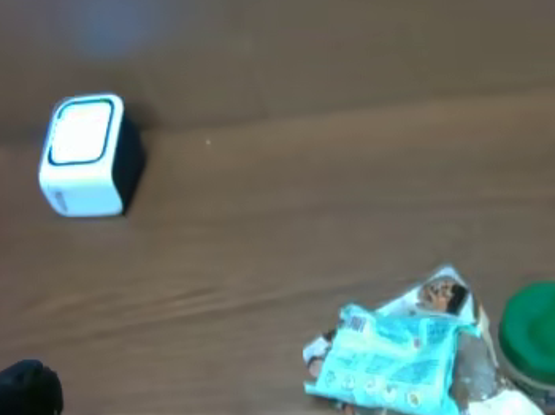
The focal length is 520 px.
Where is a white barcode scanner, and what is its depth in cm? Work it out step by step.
Position in the image: (94, 154)
Endpoints: (91, 95), (91, 216)
Size in pixels = 216 − 95 = 121 px
Real size ≈ 14.1 cm
Depth = focal length × real size ÷ size in pixels = 520 × 14.1 ÷ 121 = 60.6 cm
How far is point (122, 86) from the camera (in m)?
0.65
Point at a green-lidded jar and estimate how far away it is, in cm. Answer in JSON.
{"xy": [552, 331], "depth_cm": 33.4}
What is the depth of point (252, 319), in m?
0.48
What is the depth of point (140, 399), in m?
0.44
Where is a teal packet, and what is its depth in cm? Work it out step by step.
Position in the image: (389, 360)
Endpoints: (381, 407), (402, 316)
Size in pixels = √((402 − 381)² + (407 − 316)²) = 93 px
Real size ≈ 7.0 cm
Depth = focal length × real size ÷ size in pixels = 520 × 7.0 ÷ 93 = 39.1 cm
